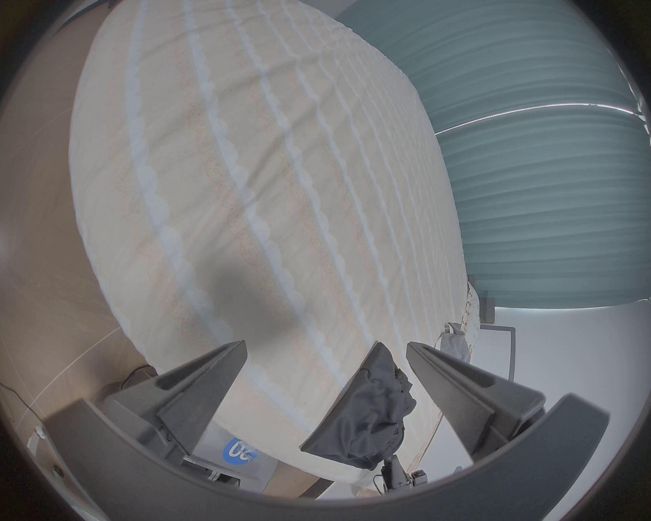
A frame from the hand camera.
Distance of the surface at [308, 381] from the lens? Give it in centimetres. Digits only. 18.4
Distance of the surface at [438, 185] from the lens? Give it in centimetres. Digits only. 65.6
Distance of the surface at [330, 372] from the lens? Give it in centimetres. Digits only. 20.8
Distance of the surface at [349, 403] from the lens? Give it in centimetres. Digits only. 21.3
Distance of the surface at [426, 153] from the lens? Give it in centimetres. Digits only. 57.4
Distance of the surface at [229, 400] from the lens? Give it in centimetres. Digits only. 12.5
